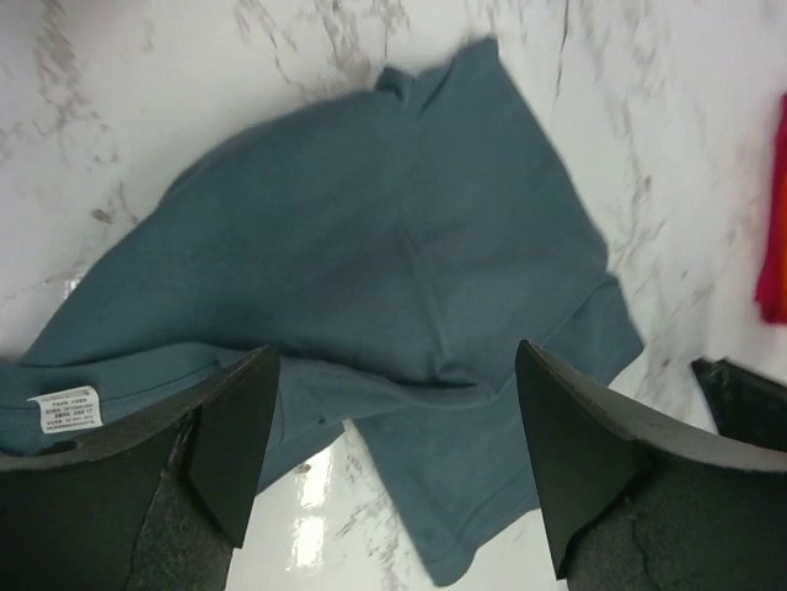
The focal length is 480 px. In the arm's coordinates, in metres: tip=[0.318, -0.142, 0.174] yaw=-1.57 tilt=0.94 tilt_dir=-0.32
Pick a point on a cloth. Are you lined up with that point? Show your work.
Cloth: pixel (391, 233)
Going straight down, the gripper lands at: (299, 328)
Gap right in the image ≈ 0.065 m
Gap up in the image ≈ 0.061 m
Image right, in the arm's axes = (cos(yaw), sin(yaw)) = (cos(-1.57), sin(-1.57)) = (0.001, -1.000)
Image up, in the arm's axes = (-sin(yaw), cos(yaw)) = (1.000, 0.001)
Move = gap right × image right + gap up × image up = 0.065 × (0.001, -1.000) + 0.061 × (1.000, 0.001) = (0.061, -0.065) m
Target = tip + move = (0.318, -0.142) + (0.061, -0.065) = (0.379, -0.207) m
Distance to move = √(0.061² + (-0.065)²) = 0.089 m
Lined up (within 0.02 m)? 0.089 ≥ 0.02, so no
